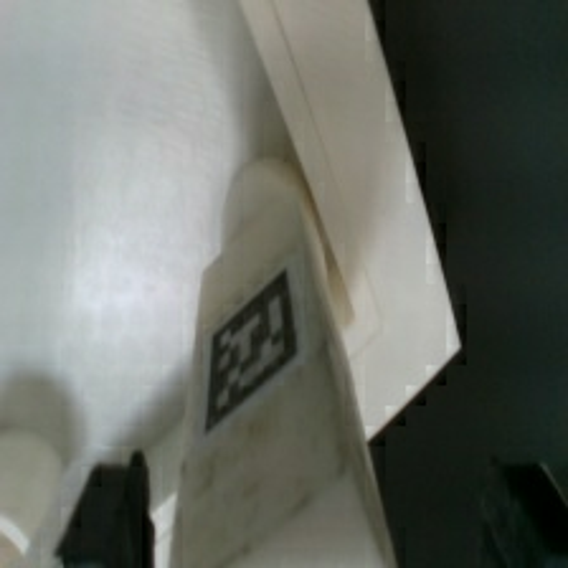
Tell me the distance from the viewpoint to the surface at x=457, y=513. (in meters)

0.191

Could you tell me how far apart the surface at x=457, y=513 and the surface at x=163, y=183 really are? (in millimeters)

157

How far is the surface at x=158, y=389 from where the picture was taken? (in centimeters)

15.2

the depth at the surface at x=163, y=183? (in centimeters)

13.2

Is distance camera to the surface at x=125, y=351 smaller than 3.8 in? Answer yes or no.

No

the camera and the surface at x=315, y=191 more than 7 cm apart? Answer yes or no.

Yes

